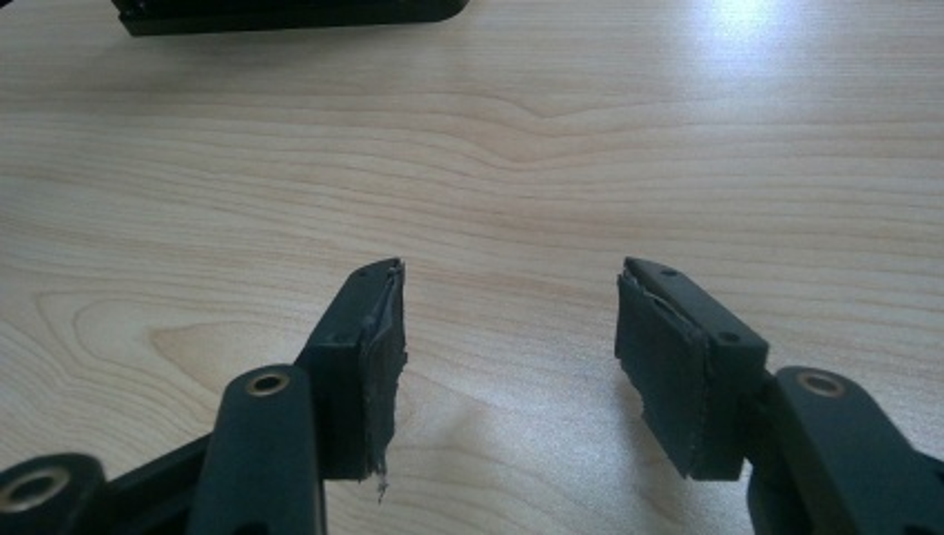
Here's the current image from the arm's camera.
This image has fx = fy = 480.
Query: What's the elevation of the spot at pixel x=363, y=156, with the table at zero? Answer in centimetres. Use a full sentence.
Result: Measured up from the table, the spot at pixel x=363, y=156 is at 0.0 cm.
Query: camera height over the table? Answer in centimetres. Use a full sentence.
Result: The lens's height over the table is 11.8 cm.
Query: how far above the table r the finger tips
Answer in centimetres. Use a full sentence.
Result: The tool tip's height over the table is 2.3 cm.
